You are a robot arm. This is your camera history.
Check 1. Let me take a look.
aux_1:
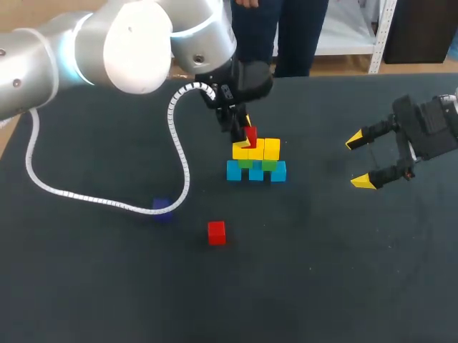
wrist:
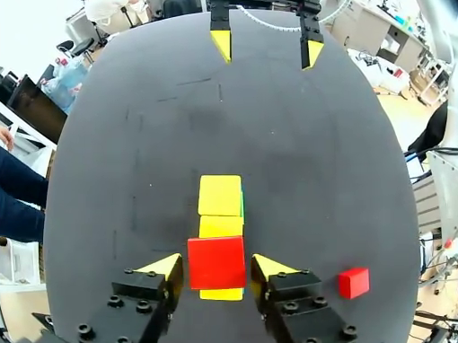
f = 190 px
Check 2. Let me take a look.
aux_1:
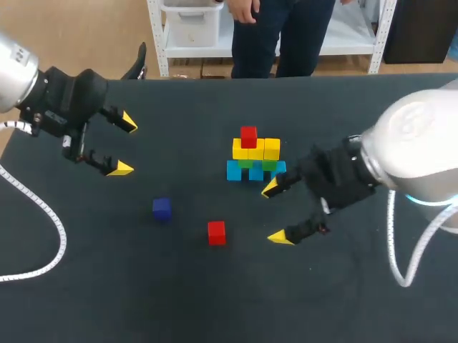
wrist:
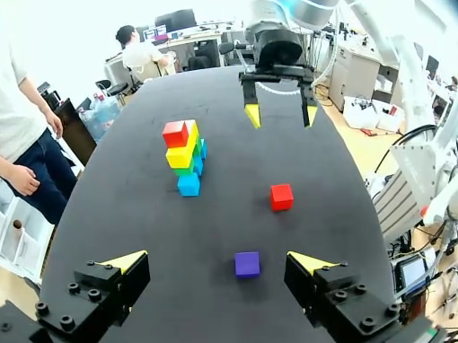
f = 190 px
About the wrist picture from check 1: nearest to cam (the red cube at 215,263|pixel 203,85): red cube at 215,263
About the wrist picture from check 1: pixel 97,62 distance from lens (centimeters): 37.1
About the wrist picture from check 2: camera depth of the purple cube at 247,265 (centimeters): 21.9
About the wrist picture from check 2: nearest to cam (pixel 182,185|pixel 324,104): pixel 182,185
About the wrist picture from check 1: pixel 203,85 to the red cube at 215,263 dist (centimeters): 28.7
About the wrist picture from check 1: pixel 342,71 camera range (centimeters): 32.2
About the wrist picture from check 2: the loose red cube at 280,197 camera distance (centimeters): 28.3
